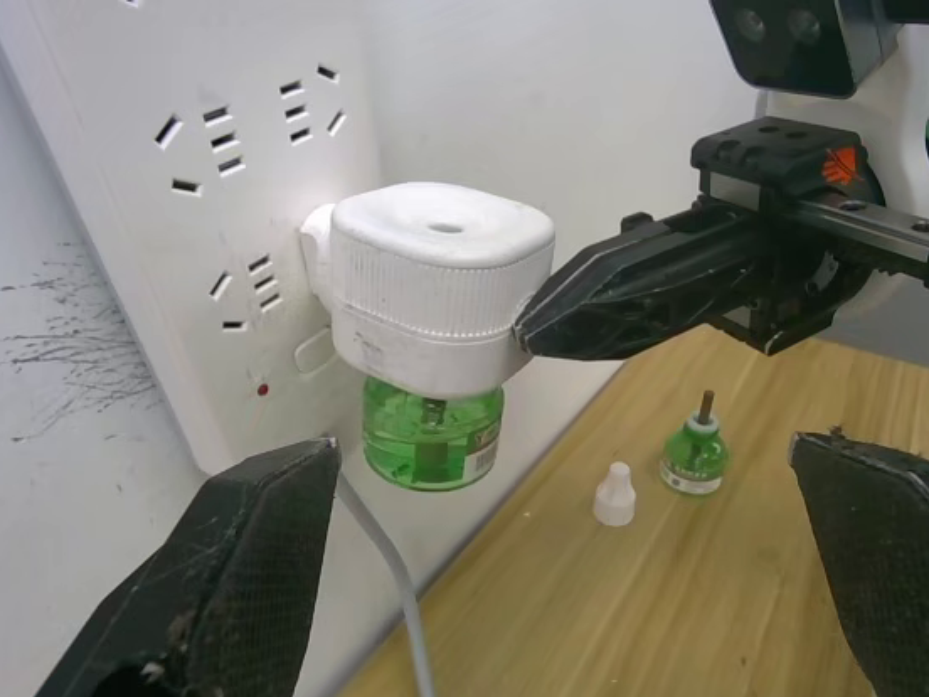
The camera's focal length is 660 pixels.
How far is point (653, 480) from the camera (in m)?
0.45
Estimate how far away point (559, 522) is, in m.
0.42
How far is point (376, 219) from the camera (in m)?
0.17
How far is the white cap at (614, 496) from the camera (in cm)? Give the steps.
True size ≈ 4.0 cm
Opposite edges: (614, 463), (614, 526)
Apparent size = 526 - 463 = 63 px
Depth = focal length × true size / apparent size = 660 × 4.0 / 63 = 41.9 cm
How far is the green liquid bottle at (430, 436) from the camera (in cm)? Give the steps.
True size ≈ 4.1 cm
Opposite edges: (363, 432), (497, 441)
Apparent size = √((497 - 363)² + (441 - 432)²) = 134 px
Depth = focal length × true size / apparent size = 660 × 4.1 / 134 = 20.2 cm
